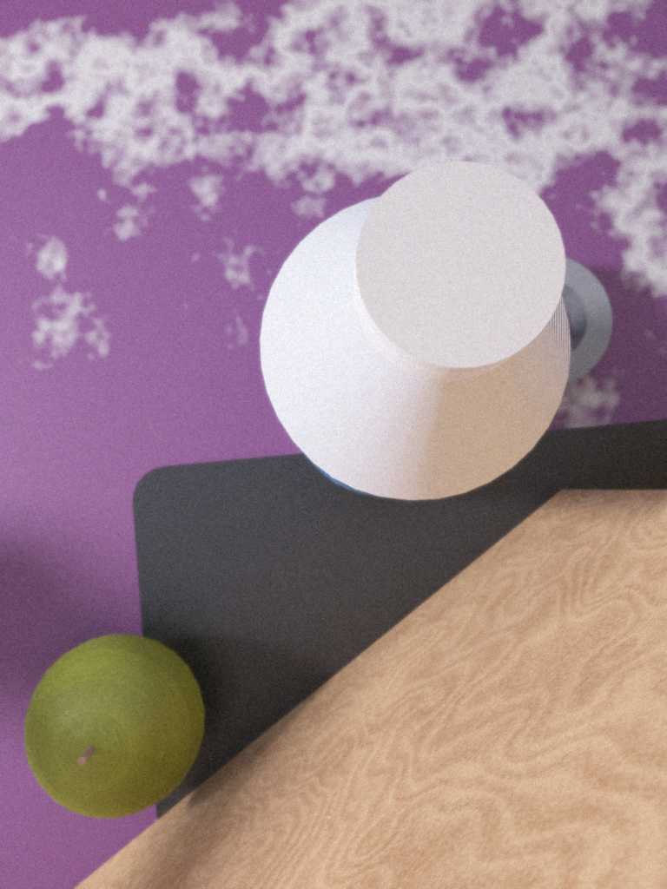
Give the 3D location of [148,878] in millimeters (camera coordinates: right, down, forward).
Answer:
(-57, 134, 238)

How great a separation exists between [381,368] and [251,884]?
12.2cm

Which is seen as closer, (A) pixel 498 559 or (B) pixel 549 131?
(A) pixel 498 559

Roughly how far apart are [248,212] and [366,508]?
13.1 cm

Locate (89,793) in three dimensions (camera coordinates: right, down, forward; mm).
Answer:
(-79, 113, 250)

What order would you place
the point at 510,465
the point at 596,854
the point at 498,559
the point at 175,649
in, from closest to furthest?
the point at 596,854, the point at 510,465, the point at 498,559, the point at 175,649

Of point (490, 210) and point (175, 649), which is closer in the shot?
point (490, 210)

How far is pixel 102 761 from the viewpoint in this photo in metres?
0.248

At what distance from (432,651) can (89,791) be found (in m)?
0.121

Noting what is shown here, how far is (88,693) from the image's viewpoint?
25.3cm

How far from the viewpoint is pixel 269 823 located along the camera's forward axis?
0.663ft

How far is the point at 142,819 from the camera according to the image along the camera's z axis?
0.995 ft

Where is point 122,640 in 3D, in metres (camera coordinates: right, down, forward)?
(-0.075, 0.070, 0.273)

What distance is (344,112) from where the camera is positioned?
0.320 m

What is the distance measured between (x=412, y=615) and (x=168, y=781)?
0.107 metres

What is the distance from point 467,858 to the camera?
0.119 metres

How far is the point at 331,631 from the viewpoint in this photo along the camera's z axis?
1.006 ft

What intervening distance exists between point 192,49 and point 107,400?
0.497 feet

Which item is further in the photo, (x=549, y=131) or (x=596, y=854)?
(x=549, y=131)

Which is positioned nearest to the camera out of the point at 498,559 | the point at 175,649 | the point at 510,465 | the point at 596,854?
the point at 596,854

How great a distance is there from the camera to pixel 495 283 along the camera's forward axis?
109mm

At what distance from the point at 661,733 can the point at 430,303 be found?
0.071 metres

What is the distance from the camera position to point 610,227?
317 millimetres
